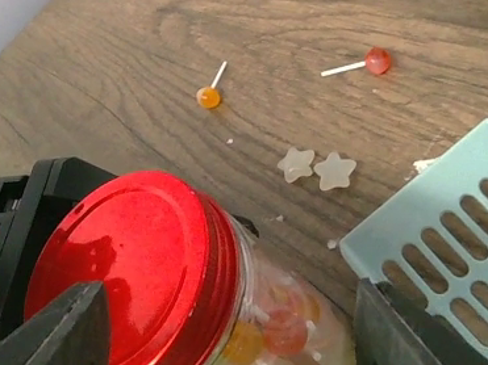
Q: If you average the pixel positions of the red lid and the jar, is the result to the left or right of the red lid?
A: Right
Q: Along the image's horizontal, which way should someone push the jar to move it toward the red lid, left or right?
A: Left
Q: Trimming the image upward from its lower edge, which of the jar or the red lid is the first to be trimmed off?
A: The jar
